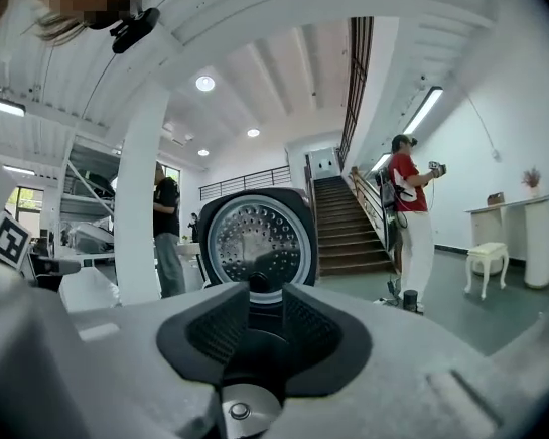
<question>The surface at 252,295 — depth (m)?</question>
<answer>It's roughly 0.32 metres from the lens.</answer>
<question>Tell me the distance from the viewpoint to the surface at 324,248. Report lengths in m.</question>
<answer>2.81 metres, roughly.</answer>
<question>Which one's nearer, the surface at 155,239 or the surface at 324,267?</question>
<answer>The surface at 155,239 sits closer.</answer>
